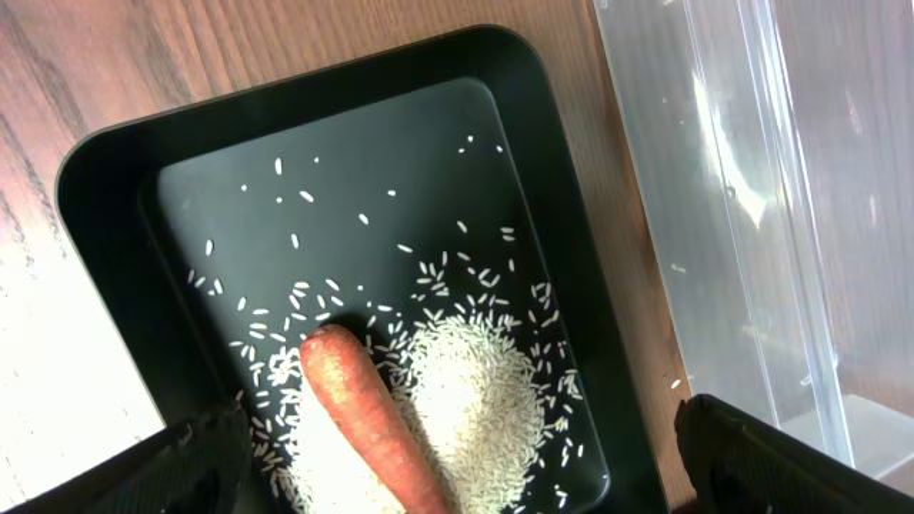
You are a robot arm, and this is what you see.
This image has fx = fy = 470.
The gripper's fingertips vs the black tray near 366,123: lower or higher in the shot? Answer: lower
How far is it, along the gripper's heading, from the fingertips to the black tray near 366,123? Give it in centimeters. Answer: 14.9 centimeters
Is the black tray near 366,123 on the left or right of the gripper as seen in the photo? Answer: left
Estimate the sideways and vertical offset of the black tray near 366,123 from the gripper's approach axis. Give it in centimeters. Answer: left: 4.3 centimeters and up: 3.4 centimeters
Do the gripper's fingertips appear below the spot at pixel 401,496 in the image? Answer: no
